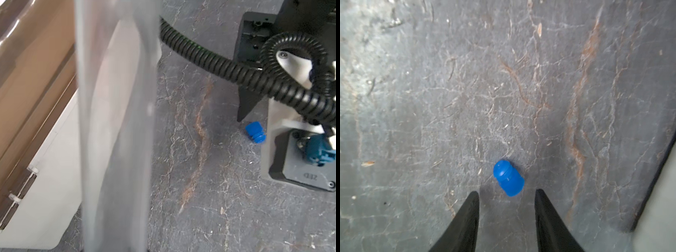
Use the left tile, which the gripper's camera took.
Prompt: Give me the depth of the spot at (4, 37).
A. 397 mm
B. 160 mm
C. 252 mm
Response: B.

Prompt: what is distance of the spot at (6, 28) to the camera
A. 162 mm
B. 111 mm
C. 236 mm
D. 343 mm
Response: A.

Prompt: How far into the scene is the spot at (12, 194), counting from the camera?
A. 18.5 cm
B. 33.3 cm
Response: A.

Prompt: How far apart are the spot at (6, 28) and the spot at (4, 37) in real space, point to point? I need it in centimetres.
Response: 0.7 cm

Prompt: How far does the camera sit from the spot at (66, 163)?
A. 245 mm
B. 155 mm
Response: A.

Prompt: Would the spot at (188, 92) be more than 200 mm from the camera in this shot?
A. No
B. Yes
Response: B.

